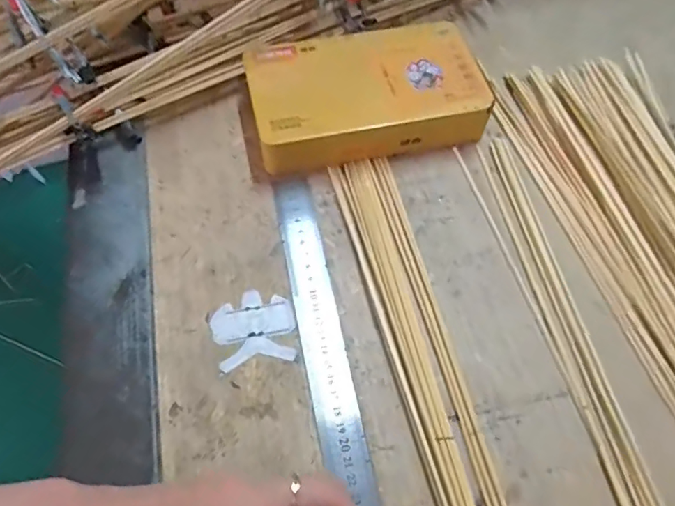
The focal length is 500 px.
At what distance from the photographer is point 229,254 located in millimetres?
361

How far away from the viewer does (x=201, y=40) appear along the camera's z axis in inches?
15.87

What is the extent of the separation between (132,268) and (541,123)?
0.34 metres

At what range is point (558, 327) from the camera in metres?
0.34

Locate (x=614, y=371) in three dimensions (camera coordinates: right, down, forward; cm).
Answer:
(17.8, 7.6, 31.8)

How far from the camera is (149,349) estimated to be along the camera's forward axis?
0.32 metres

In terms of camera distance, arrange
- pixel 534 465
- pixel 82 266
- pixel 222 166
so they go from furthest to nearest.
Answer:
pixel 222 166 > pixel 82 266 > pixel 534 465

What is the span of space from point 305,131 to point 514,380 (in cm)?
22.7

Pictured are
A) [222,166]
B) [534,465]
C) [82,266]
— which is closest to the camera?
[534,465]

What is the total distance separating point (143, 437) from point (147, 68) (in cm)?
27.3

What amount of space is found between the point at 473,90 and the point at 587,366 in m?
0.22

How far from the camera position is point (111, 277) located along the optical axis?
0.34m

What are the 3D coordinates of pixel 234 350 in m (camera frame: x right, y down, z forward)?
(-0.068, 0.064, 0.325)

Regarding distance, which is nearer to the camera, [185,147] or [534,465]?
[534,465]

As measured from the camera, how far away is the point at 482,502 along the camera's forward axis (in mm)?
285

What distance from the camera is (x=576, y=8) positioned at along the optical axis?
50.5cm

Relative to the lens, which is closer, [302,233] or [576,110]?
[302,233]

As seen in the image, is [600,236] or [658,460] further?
[600,236]

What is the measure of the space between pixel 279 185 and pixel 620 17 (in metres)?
0.40

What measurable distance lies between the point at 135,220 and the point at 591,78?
1.293 feet

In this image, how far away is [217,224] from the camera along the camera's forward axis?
14.65 inches

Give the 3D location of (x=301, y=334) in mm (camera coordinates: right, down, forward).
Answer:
(-24, 54, 331)

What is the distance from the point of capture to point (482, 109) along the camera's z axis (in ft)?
1.25
